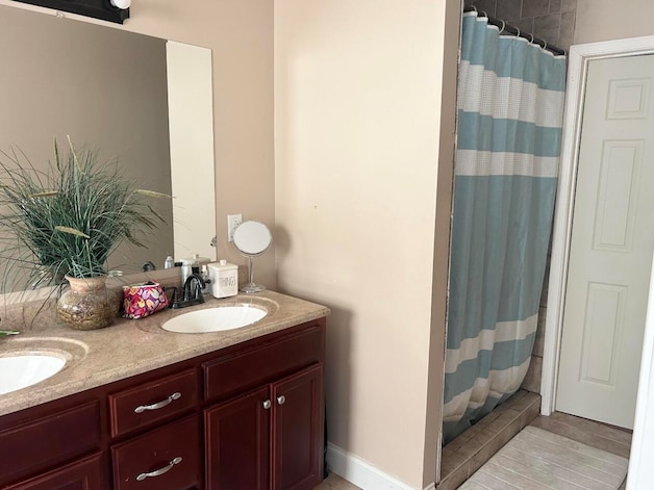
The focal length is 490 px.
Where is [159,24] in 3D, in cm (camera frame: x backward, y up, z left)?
(-192, 86, 65)

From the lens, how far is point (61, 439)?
127cm

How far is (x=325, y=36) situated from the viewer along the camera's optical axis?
7.03ft

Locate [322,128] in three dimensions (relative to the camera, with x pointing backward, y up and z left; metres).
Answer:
(-2.20, 0.52, 0.02)

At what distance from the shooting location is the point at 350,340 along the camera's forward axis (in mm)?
2215

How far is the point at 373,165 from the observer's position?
2.02 m

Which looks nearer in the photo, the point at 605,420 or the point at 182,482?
the point at 182,482

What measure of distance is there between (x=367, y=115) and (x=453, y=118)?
0.36m

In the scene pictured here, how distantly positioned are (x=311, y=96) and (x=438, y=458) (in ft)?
5.48

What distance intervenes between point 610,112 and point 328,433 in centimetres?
220

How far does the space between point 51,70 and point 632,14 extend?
2.61 m

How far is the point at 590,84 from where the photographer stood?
8.61 feet

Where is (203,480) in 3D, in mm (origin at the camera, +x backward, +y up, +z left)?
(-1625, -778, 408)

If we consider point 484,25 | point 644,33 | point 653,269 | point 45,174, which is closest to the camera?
point 653,269

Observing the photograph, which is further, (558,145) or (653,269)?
(558,145)

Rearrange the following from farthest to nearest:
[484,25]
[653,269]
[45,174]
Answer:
[484,25]
[45,174]
[653,269]

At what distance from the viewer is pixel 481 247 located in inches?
90.3

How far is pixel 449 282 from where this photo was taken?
205 cm

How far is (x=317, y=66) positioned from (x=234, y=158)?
55 centimetres

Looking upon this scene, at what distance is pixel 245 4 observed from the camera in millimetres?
2202

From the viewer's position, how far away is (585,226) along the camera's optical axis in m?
2.73

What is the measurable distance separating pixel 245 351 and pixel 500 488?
4.49 feet

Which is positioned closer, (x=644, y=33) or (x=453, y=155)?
(x=453, y=155)
